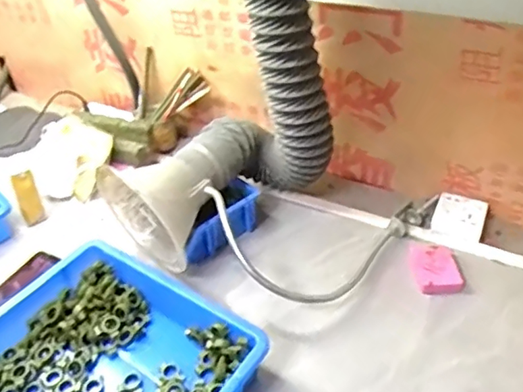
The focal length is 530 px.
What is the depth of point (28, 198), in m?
1.018
